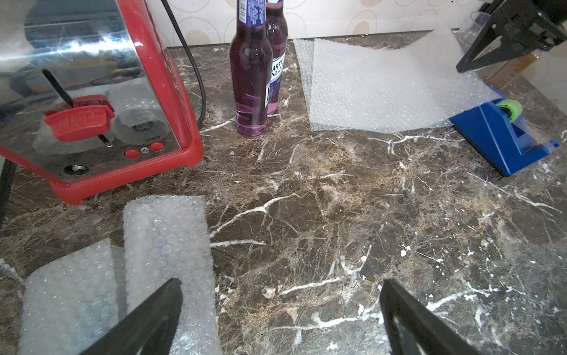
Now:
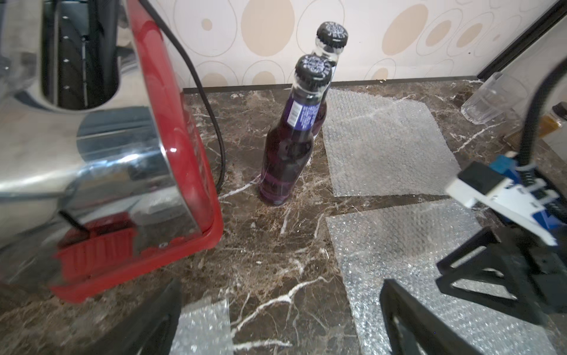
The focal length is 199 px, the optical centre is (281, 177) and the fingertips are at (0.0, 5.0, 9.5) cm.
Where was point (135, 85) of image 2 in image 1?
out of view
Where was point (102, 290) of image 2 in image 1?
[95, 193]
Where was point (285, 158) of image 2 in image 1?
[248, 67]
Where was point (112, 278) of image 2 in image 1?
[103, 182]
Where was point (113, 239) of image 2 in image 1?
[92, 112]
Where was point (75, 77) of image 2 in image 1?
out of view
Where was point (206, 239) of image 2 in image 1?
[186, 155]
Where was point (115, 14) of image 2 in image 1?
out of view
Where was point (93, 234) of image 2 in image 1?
[75, 106]
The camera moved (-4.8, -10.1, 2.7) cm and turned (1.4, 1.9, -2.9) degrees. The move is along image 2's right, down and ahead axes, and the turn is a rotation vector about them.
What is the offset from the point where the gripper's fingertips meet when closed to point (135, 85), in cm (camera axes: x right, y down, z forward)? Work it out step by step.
In image 1: out of view, so can't triangulate
Depth by eye ≈ 13.3 cm
Right of the camera ≈ -9.8 cm
Down from the camera ≈ -5.8 cm
Offset = (right, down, depth) - fingertips = (-9.8, -5.8, 13.3) - (0.0, 5.0, 9.5) = (-9.8, -10.8, 3.8) cm
Would the fingertips close on that exact spot? no
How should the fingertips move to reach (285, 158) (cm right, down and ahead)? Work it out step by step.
In image 1: (248, 67)
Lens distortion: small, but non-square pixels can throw off triangulation
Depth by eye ≈ 21.0 cm
Right of the camera = (x - centre x) * depth / focal length = (285 - 281) * 21.0 / 199 = 0.4 cm
Down from the camera = (y - centre y) * depth / focal length = (158 - 177) * 21.0 / 199 = -2.0 cm
Offset = (right, down, depth) - fingertips = (0.4, -2.0, 21.0) - (0.0, 5.0, 9.5) = (0.4, -7.0, 11.5) cm
Would the fingertips close on that exact spot? no
